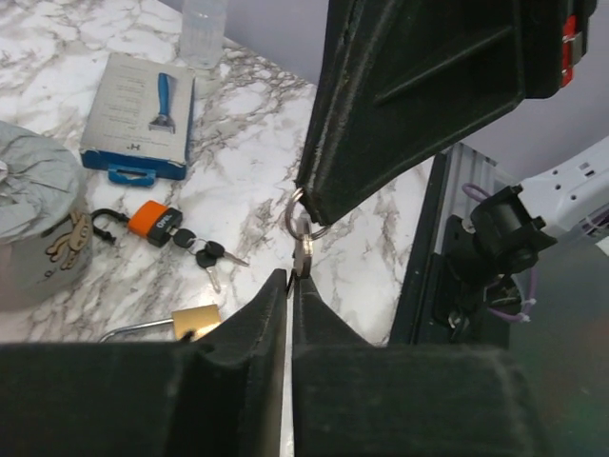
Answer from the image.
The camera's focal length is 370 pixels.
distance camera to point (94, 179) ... 43.2 cm
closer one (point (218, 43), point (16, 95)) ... Point (16, 95)
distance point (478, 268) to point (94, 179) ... 48.9 cm
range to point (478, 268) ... 48.8 cm
